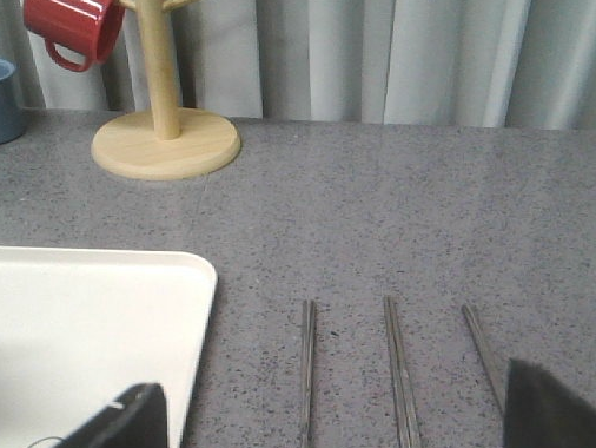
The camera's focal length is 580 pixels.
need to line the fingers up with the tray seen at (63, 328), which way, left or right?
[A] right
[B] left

B

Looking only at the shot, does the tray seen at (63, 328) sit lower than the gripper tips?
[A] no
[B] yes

A

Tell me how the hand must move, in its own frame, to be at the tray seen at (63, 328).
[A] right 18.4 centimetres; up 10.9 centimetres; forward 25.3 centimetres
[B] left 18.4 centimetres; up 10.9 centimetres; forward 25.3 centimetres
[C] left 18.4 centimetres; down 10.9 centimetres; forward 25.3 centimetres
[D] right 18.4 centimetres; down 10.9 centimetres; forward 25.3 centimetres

C

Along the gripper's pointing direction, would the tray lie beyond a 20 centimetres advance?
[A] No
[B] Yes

B

